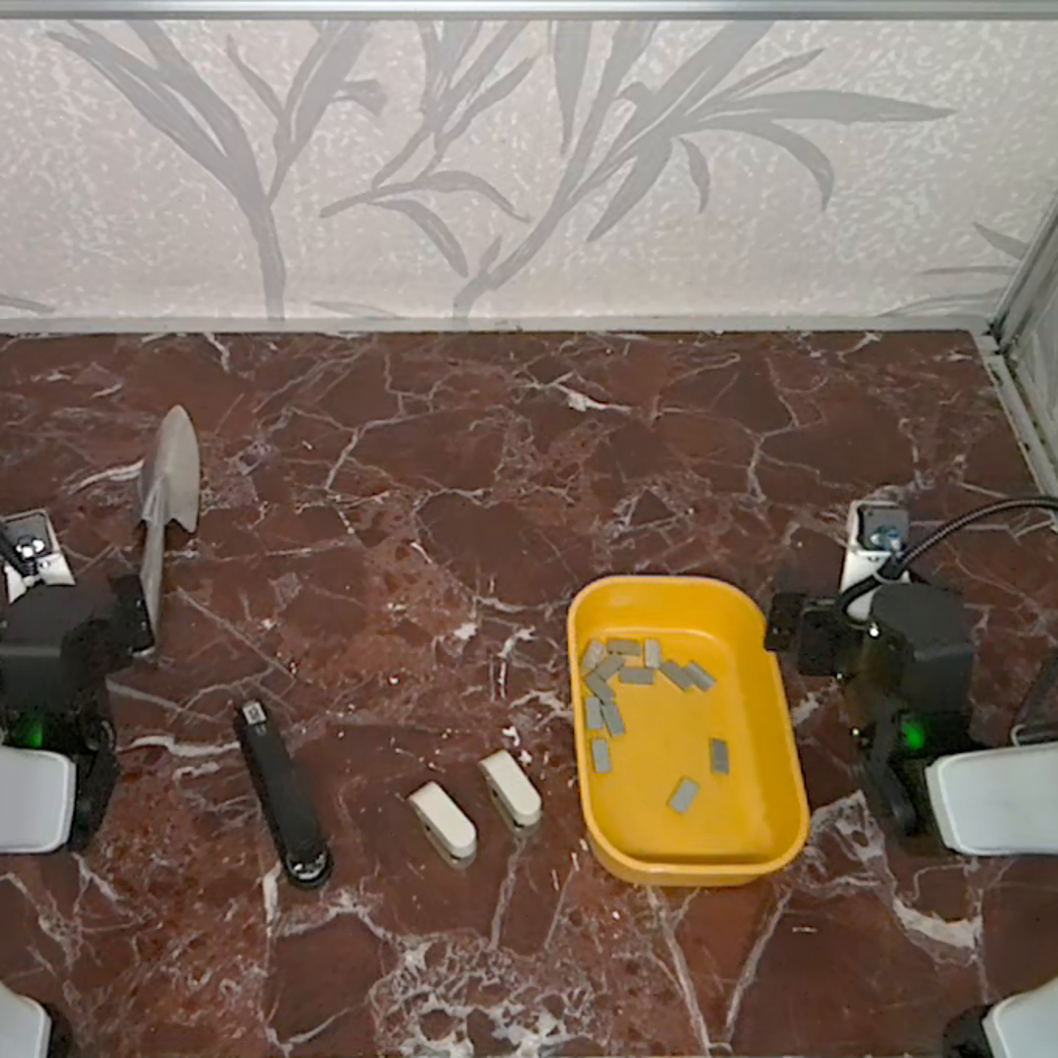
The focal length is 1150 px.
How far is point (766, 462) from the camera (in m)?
1.13
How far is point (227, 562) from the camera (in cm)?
105.2
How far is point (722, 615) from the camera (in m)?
0.95
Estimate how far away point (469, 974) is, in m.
0.83
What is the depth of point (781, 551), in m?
1.06
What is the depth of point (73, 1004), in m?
0.82
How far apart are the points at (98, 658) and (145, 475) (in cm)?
36.9
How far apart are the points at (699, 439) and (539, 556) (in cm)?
22.7
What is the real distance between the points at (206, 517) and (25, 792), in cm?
46.2
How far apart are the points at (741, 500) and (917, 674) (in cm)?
38.5
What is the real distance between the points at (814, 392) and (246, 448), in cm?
58.7
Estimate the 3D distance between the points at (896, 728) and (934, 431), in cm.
50.0
